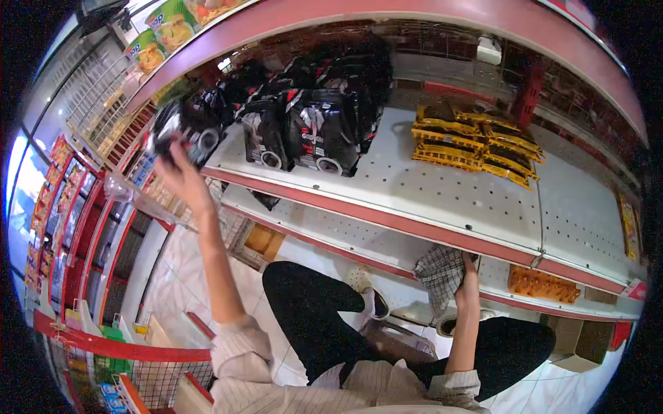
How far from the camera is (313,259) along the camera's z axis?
939 millimetres

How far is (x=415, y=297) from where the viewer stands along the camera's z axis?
0.782 meters

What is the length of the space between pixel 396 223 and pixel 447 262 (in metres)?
0.207

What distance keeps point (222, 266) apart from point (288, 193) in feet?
0.532

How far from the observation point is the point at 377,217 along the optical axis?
0.268 metres

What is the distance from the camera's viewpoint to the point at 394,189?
0.266 meters

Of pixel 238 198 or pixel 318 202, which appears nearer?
pixel 318 202

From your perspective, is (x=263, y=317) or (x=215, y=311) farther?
(x=263, y=317)

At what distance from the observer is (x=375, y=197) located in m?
0.270

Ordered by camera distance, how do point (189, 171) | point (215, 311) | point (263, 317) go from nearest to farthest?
point (189, 171) → point (215, 311) → point (263, 317)

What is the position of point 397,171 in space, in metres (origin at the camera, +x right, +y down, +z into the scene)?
(0.090, -0.055, 0.277)

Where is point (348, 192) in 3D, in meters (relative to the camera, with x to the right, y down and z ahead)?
(0.022, -0.025, 0.282)

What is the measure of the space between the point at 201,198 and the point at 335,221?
36.6 centimetres

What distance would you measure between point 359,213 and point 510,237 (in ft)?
0.677

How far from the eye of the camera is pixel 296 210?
2.039ft

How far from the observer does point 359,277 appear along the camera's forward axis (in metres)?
0.814

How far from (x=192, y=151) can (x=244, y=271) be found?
106.5cm

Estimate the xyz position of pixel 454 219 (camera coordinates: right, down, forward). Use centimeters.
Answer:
(14.9, 1.0, 22.7)

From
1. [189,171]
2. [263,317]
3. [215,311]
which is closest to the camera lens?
[189,171]

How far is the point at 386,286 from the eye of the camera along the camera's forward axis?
0.830 meters

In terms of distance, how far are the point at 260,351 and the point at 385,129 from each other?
1.326ft

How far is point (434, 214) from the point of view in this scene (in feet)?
0.781
